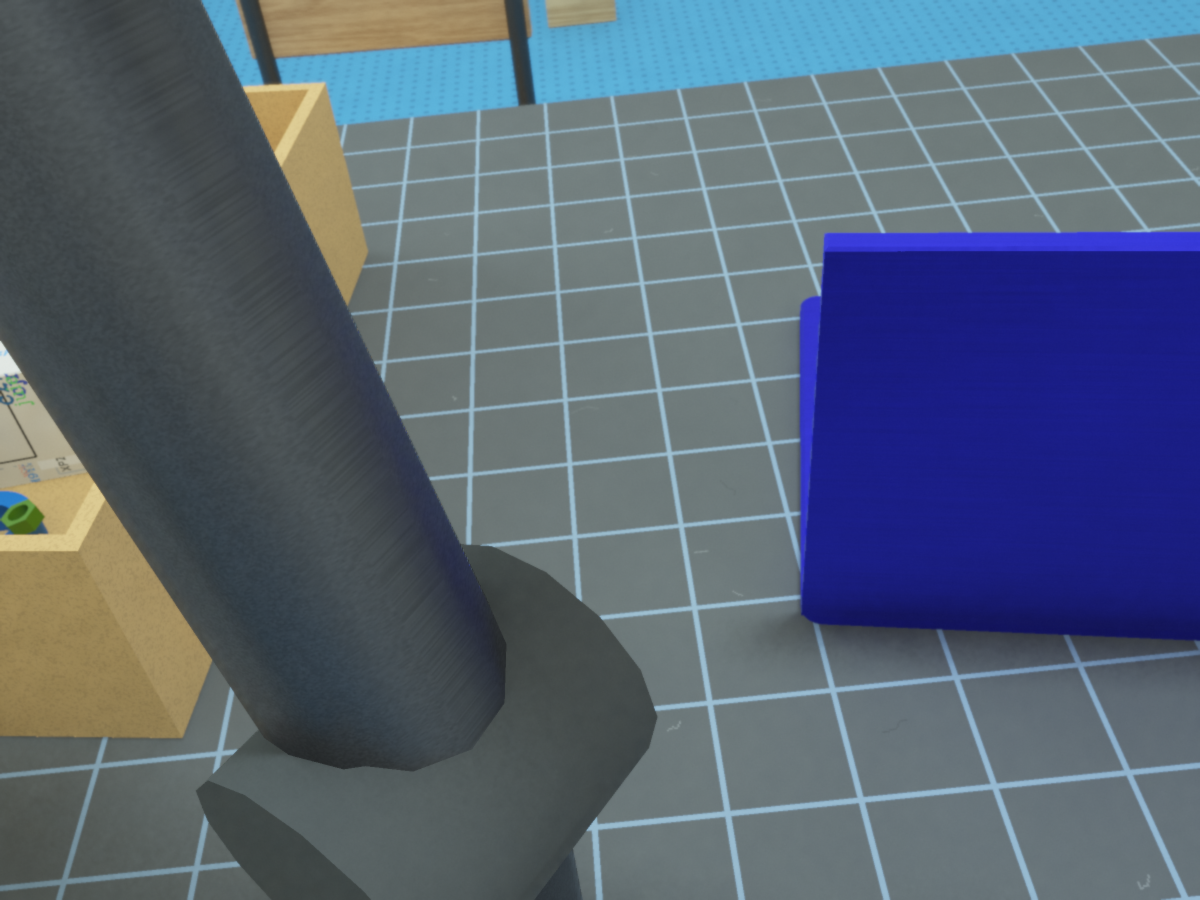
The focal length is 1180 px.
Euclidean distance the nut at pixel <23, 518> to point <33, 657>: 12 cm.
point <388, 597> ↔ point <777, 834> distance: 29 cm.
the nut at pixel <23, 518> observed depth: 58 cm.
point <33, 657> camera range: 48 cm.
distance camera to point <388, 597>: 22 cm.
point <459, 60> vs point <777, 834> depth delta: 266 cm.
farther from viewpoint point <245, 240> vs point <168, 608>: Point <168, 608>.
